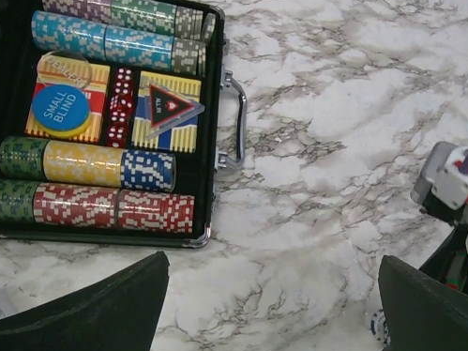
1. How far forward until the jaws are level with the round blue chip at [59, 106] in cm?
23.6 centimeters
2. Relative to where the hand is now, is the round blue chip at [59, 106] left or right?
left
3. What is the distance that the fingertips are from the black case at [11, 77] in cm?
37.3 centimeters
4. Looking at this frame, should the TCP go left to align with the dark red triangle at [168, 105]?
yep
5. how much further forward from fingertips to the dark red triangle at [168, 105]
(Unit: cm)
26.5 centimeters
